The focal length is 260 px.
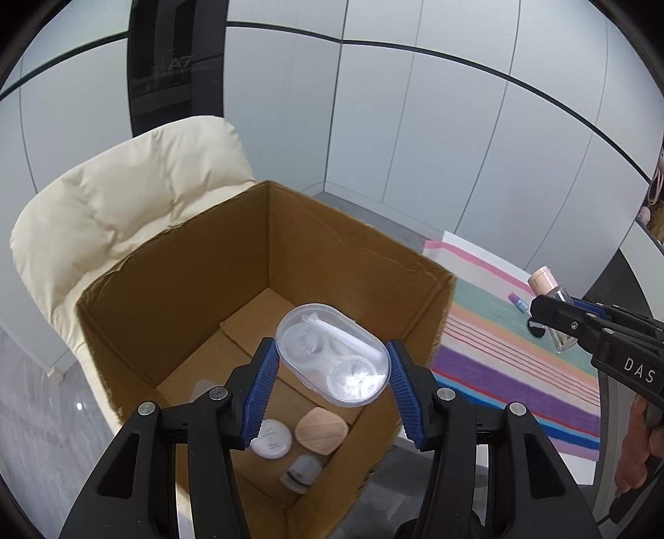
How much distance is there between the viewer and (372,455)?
139mm

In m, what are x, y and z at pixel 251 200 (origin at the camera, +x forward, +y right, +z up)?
(0.316, -0.105, 0.107)

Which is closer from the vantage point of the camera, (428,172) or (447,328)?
(447,328)

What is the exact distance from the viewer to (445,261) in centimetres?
53.8

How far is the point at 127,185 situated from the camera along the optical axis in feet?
1.026

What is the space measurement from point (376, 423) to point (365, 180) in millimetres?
1460

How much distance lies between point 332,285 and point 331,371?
270mm

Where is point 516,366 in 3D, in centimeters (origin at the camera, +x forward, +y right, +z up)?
(35.8, 34.4, -15.9)

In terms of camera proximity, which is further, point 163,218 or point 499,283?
point 499,283

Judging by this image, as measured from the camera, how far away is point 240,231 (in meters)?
0.330

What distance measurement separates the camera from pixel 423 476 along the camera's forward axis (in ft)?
1.876

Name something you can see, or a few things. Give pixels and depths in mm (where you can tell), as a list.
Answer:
- white round jar [272, 438]: 273 mm
- cream padded chair [125, 199]: 316 mm
- tan compact [321, 427]: 298 mm
- open cardboard box [174, 265]: 255 mm
- clear oval plastic case [333, 353]

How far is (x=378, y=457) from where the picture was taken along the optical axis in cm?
12.6

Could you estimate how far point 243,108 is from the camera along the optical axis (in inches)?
32.52

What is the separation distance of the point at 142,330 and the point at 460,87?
4.559 ft

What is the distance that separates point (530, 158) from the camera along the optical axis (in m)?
0.799

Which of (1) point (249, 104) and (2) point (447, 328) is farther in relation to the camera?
(1) point (249, 104)

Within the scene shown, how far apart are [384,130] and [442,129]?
324mm
